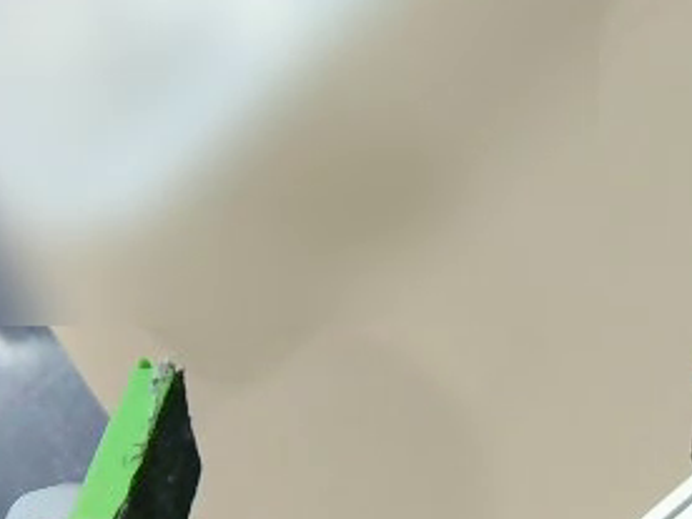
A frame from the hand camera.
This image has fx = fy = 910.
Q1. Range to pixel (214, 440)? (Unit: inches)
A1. ~19.9 in

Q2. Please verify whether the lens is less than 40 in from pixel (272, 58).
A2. Yep

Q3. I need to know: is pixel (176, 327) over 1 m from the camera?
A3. Nope

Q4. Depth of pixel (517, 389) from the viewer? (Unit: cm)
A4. ~47.7 cm

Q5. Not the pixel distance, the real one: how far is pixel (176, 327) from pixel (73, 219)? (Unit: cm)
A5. ~9.2 cm

